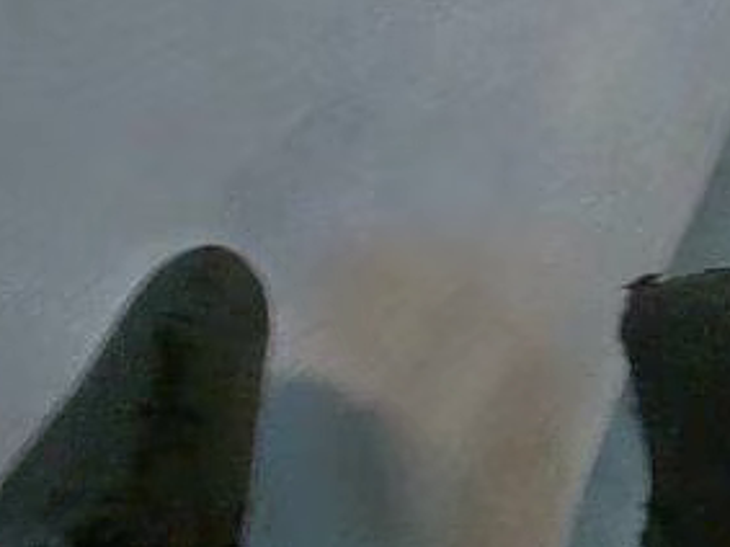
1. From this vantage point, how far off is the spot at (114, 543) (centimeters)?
6.5 cm
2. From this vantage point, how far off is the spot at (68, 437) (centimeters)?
7.3 cm
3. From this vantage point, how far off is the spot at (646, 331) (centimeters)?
9.4 cm
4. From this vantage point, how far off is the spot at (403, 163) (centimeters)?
14.6 cm
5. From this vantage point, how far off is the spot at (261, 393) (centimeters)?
8.9 cm
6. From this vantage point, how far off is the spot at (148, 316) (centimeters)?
8.8 cm
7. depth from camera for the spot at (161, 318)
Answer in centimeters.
8.7 cm
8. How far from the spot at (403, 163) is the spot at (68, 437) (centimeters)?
8.2 cm
